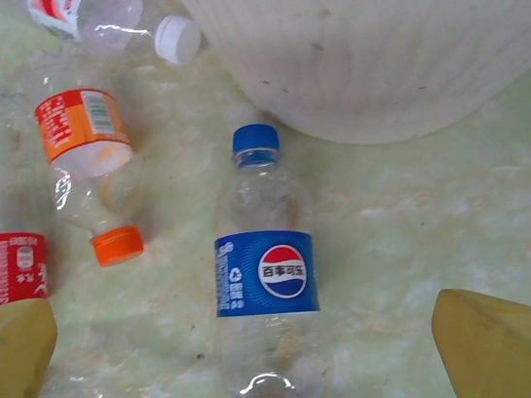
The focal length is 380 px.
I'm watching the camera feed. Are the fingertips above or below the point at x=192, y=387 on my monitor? Above
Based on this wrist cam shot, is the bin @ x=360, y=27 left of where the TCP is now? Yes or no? No
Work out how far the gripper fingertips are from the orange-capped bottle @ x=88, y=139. 18.0 cm
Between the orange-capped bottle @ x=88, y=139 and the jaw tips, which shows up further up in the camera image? The orange-capped bottle @ x=88, y=139
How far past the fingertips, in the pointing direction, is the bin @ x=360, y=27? 5.2 cm
